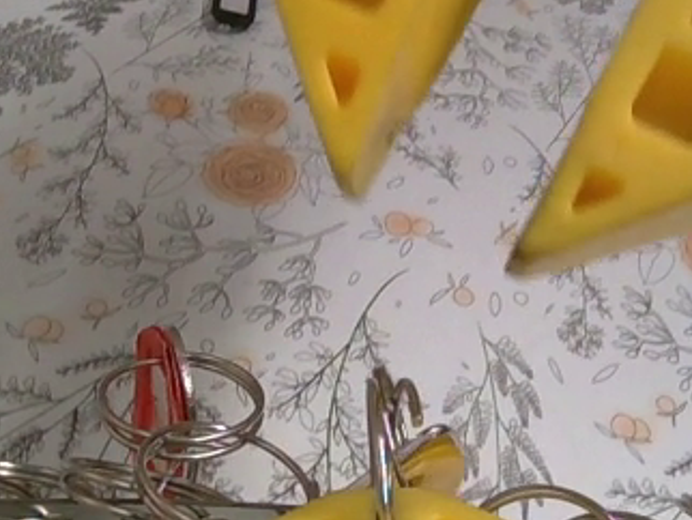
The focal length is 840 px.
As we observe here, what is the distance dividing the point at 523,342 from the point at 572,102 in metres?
0.16

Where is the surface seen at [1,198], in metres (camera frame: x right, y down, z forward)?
(-0.133, -0.024, 0.324)

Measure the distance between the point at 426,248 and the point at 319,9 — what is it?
9.03 inches

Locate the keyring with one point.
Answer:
[385,452]

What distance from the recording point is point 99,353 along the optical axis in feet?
0.93

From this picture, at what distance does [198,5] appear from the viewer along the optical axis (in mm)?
429

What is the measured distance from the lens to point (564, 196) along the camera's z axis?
0.338 feet

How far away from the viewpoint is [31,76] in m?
0.38

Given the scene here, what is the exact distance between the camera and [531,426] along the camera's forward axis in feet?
0.93

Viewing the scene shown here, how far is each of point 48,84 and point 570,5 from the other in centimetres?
29.0

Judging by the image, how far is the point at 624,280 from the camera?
33.3 cm

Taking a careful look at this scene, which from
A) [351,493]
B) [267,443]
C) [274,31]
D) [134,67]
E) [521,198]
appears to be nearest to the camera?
[351,493]

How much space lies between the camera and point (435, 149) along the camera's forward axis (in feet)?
1.23

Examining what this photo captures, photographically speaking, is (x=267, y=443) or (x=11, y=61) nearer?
(x=267, y=443)

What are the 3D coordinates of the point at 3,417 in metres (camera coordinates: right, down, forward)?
(-0.106, 0.049, 0.263)

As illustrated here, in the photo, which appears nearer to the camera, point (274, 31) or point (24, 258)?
point (24, 258)

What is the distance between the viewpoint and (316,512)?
0.281 ft

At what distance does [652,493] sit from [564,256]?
0.20 metres
